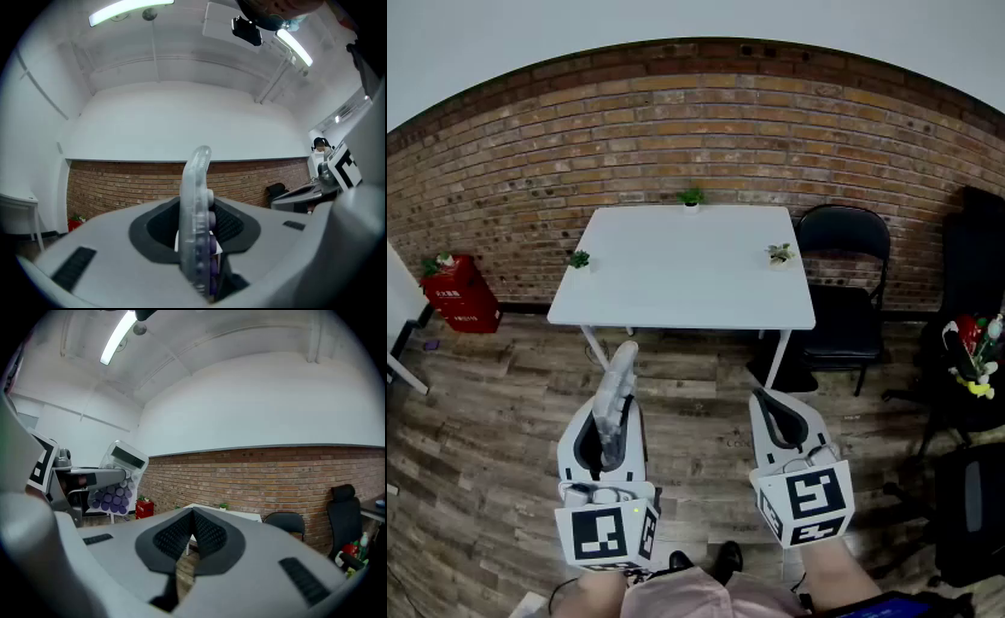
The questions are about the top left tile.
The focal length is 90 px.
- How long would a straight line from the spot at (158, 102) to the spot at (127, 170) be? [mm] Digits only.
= 1099
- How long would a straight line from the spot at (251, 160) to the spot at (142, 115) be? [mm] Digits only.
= 1661
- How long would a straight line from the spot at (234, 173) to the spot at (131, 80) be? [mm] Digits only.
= 2551
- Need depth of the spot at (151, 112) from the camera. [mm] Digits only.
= 1179
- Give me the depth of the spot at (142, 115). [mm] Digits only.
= 1137
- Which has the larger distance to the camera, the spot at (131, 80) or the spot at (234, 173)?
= spot at (131, 80)
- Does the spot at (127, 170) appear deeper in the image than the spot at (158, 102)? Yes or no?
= no
